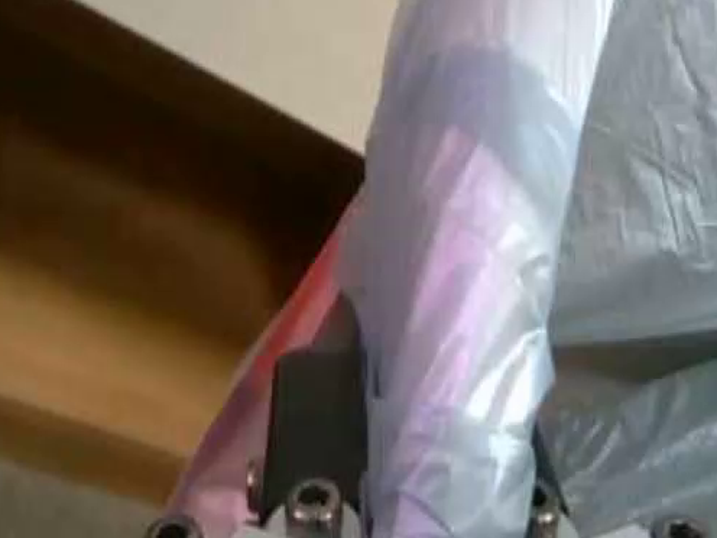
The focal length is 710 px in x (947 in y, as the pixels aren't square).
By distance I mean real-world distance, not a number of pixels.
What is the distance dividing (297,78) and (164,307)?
242 mm

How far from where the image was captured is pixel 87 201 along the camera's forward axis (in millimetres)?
532

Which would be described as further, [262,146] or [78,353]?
[262,146]

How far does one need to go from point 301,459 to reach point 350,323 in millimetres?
29

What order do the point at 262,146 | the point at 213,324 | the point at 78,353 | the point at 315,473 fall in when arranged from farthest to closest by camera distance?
the point at 262,146, the point at 213,324, the point at 78,353, the point at 315,473

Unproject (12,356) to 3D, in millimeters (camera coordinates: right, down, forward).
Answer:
(-217, 41, 427)

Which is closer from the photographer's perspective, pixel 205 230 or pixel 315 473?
pixel 315 473

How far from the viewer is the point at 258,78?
322mm

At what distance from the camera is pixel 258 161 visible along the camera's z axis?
2.223ft

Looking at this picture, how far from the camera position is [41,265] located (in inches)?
18.76

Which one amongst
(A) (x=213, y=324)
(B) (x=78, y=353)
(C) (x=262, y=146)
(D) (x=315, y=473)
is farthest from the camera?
(C) (x=262, y=146)

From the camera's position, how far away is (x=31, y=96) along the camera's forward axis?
559 millimetres

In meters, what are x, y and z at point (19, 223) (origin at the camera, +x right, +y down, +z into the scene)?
(-0.239, -0.024, 0.486)

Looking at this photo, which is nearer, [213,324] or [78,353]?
[78,353]

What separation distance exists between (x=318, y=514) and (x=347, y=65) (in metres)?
0.243

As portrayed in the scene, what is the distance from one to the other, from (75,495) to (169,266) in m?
0.147

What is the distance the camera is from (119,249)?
52.4cm

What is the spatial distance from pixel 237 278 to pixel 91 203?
0.122 metres

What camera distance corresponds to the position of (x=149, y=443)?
44.9 cm

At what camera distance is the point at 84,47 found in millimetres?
610

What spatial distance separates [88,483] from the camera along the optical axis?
476mm

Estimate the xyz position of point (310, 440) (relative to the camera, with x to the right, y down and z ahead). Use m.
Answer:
(-0.008, 0.021, 0.116)

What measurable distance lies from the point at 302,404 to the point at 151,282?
42.8 centimetres
